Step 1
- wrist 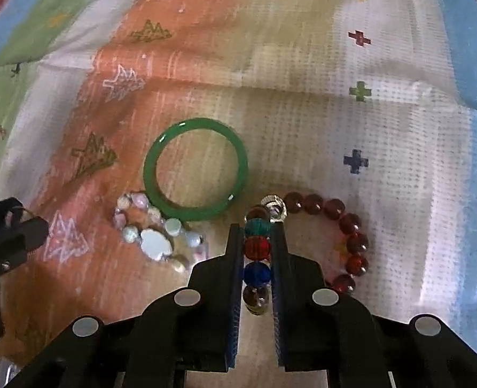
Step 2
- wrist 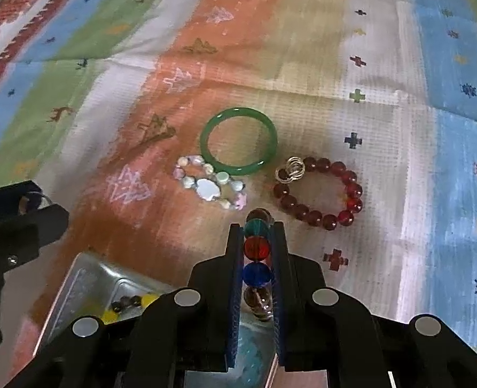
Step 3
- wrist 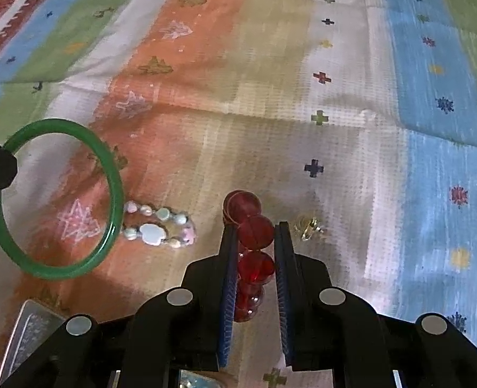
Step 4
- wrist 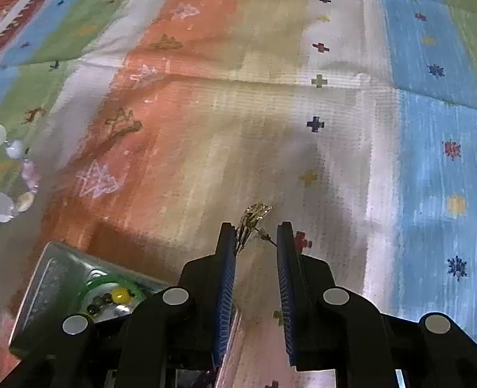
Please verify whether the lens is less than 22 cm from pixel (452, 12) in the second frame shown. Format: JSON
{"estimate": false}
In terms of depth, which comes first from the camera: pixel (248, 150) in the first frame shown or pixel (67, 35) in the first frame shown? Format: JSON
{"estimate": "pixel (248, 150) in the first frame shown"}
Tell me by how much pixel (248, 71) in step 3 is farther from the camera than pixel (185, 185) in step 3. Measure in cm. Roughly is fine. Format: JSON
{"estimate_cm": 5}
